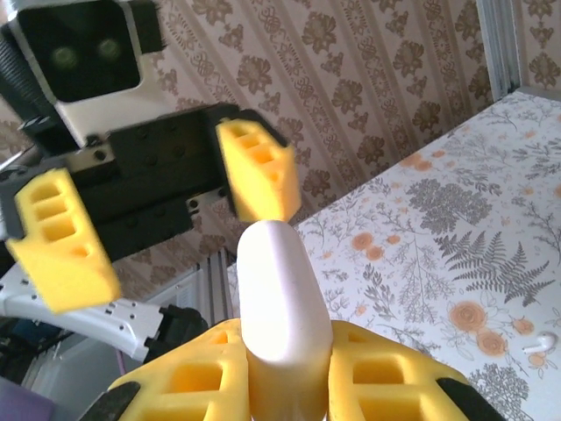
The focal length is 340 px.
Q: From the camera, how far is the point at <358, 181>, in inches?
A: 31.7 in
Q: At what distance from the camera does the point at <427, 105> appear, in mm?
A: 747 mm
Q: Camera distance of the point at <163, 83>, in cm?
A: 61.4 cm
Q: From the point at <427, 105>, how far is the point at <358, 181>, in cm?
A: 22.2 cm
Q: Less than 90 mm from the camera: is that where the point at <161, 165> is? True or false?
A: false
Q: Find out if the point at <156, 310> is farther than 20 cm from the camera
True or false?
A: true
